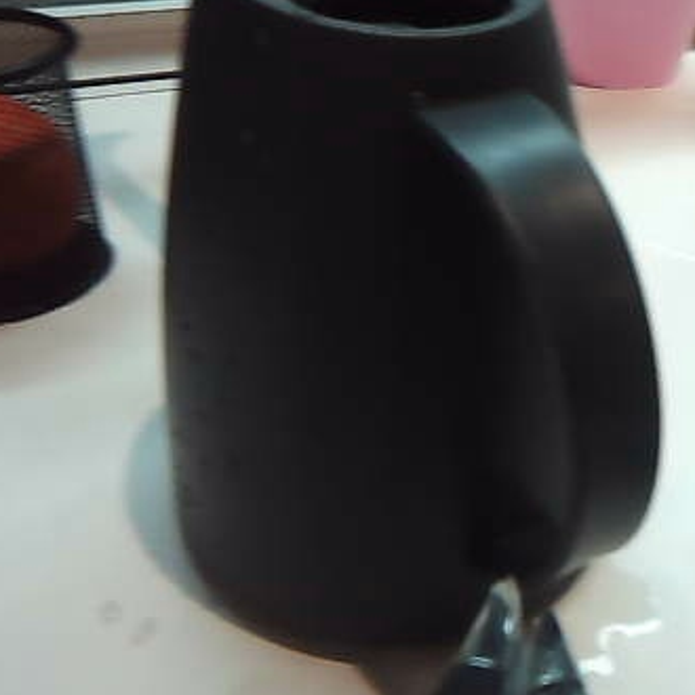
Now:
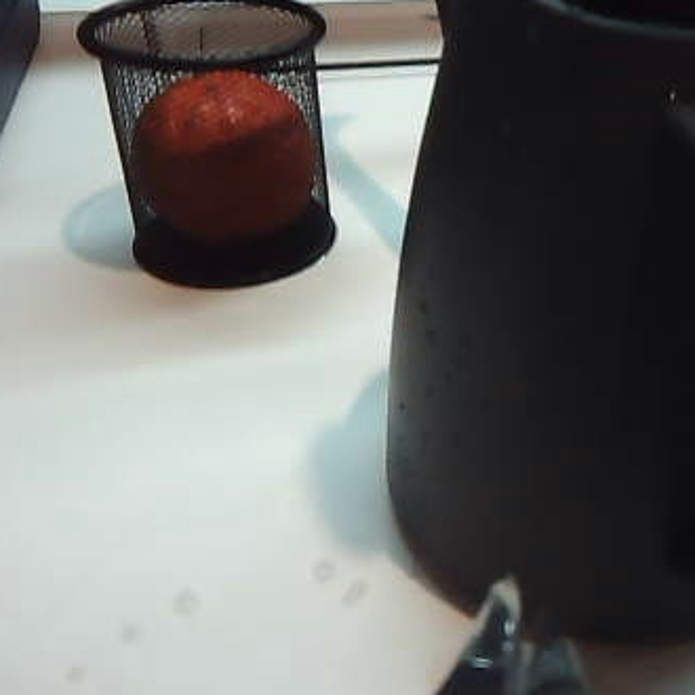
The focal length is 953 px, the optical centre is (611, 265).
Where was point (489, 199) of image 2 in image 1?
[240, 211]
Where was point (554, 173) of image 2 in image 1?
[304, 181]
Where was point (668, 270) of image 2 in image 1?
[431, 270]
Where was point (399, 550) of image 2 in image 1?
[192, 583]
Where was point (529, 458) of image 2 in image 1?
[310, 473]
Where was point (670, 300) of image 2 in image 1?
[437, 300]
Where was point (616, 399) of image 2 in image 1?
[392, 404]
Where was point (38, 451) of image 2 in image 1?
out of view
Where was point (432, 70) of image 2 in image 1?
hidden
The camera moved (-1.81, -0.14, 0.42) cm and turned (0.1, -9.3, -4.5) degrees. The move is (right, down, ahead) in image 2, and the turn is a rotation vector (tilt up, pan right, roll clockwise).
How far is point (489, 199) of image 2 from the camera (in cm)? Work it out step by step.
Match in image 1: (240, 211)
Lens distortion: small
With the camera's turn undone = (240, 211) rotated by (-0.1, 9.3, 4.5) degrees = (414, 193)
Parallax in x = 414 - 489 = -75 px
Pixels from centre = 414 - 611 = -197 px
Depth = (focal length × move right - pixels from centre × move ahead) / parallax = (953 × (-1.81) - (-197) × 0.42) / (-75) = (-1724.93 - (-82.74)) / (-75) = -1642.19 / (-75) = 21.9 cm
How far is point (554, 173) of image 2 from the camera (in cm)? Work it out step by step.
Match in image 1: (304, 181)
Lens distortion: small
With the camera's turn undone = (304, 181) rotated by (-0.1, 9.3, 4.5) degrees = (475, 169)
Parallax in x = 475 - 554 = -79 px
Pixels from centre = 475 - 611 = -136 px
Depth = (focal length × move right - pixels from centre × move ahead) / parallax = (953 × (-1.81) - (-136) × 0.42) / (-79) = (-1724.93 - (-57.12)) / (-79) = -1667.81 / (-79) = 21.1 cm
